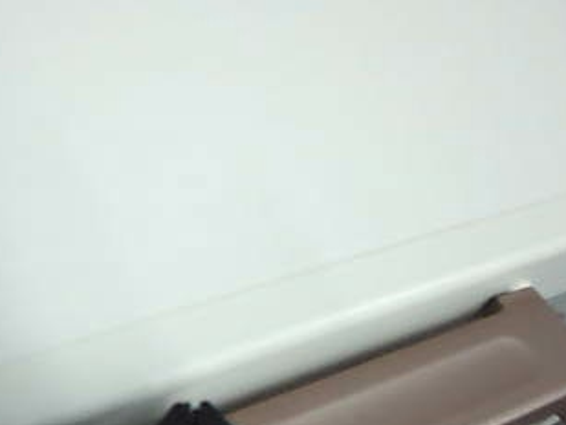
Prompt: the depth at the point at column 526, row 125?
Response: Its depth is about 234mm.

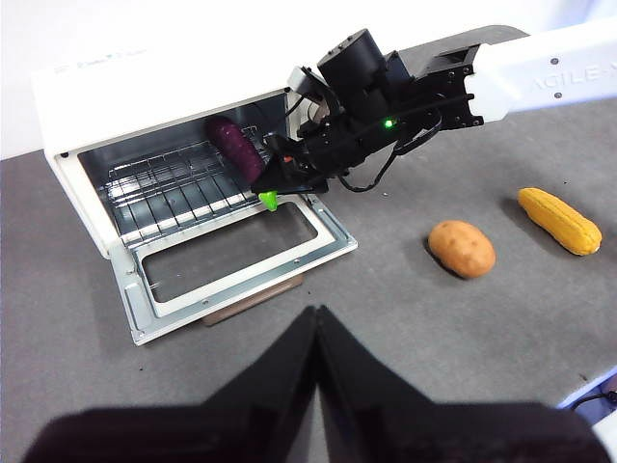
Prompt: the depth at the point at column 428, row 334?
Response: Its depth is about 528mm.

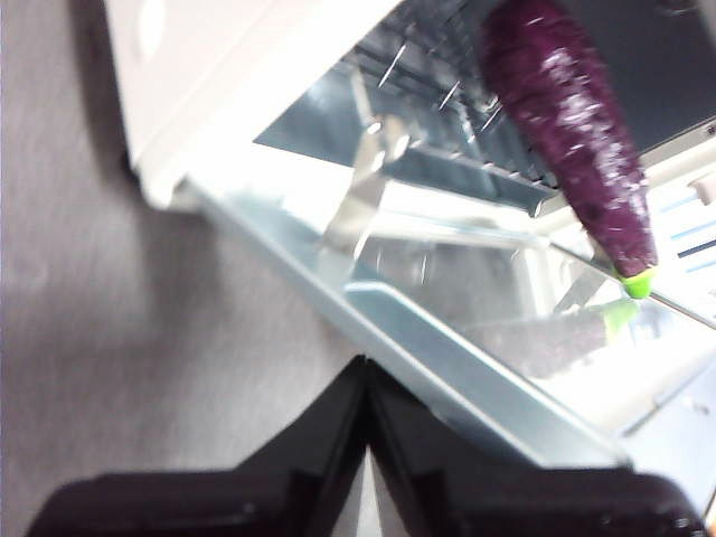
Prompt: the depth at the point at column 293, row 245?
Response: Its depth is about 143mm.

